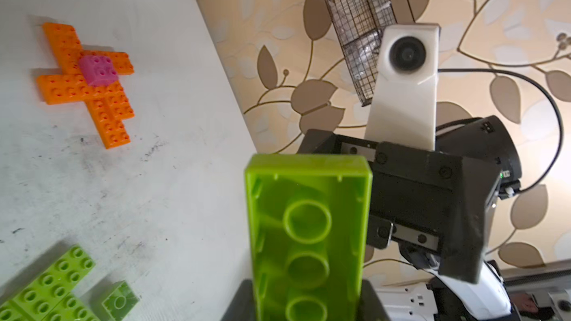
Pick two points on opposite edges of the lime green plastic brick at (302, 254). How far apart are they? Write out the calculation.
Real size ≈ 3.1 cm
Edge pixels: (252, 254), (363, 256)
Size in pixels = √((363 - 252)² + (256 - 254)²) = 111 px
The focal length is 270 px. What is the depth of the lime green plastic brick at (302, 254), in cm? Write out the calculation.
Depth = focal length × real size / size in pixels = 270 × 3.1 / 111 = 7.5 cm
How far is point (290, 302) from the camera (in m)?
0.077
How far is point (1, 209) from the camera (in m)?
0.267
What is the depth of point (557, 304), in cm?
64.1
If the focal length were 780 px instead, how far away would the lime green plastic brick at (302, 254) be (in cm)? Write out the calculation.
Depth = focal length × real size / size in pixels = 780 × 3.1 / 111 = 21.8 cm
